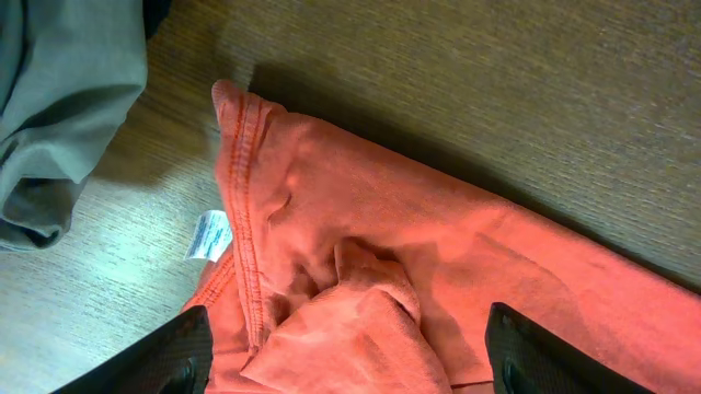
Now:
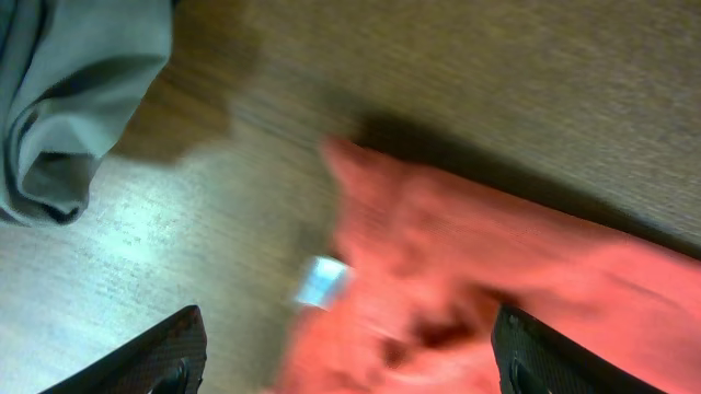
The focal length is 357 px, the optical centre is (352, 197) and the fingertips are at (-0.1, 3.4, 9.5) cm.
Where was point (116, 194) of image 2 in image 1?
[102, 216]
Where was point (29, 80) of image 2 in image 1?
[9, 111]
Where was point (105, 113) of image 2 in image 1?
[83, 140]
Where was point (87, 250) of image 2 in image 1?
[73, 271]
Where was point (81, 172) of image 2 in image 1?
[63, 196]
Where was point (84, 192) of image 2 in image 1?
[66, 215]
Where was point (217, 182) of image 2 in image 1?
[197, 202]
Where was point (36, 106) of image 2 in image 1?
[16, 136]
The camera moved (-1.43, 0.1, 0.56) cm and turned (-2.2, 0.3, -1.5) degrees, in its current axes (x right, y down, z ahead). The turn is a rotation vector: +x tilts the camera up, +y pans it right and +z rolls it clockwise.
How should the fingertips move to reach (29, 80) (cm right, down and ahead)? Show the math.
In image 1: (9, 111)
Lens distortion: small
Without the rotation = (9, 111) rotated by (2.2, -0.3, 1.5) degrees = (4, 87)
Parallax in x = 4 - 29 = -25 px
Pixels from centre = 4 - 352 = -348 px
Depth = (focal length * move right - pixels from centre * move ahead) / parallax = (357 * (-1.43) - (-348) * 0.56) / (-25) = (-510.51 - (-194.88)) / (-25) = -315.63 / (-25) = 12.6 cm
Right of the camera ≈ -11.6 cm
Down from the camera ≈ -4.2 cm
From the fingertips = (right, down, depth) - fingertips = (-11.6, -4.2, 12.6) - (-0.1, 3.4, 9.5) = (-11.5, -7.6, 3.1) cm
If I closed now, would that point be between the fingertips? no
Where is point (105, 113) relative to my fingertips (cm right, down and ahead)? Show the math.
In image 1: (83, 140)
Lens distortion: small
Without the rotation = (83, 140) rotated by (2.2, -0.3, 1.5) degrees = (80, 118)
Parallax in x = 80 - 105 = -25 px
Pixels from centre = 80 - 352 = -272 px
Depth = (focal length * move right - pixels from centre * move ahead) / parallax = (357 * (-1.43) - (-272) * 0.56) / (-25) = (-510.51 - (-152.32)) / (-25) = -358.19 / (-25) = 14.3 cm
Right of the camera ≈ -10.0 cm
Down from the camera ≈ -3.5 cm
From the fingertips = (right, down, depth) - fingertips = (-10.0, -3.5, 14.3) - (-0.1, 3.4, 9.5) = (-9.9, -6.9, 4.8) cm
If I closed now, would that point be between the fingertips? no
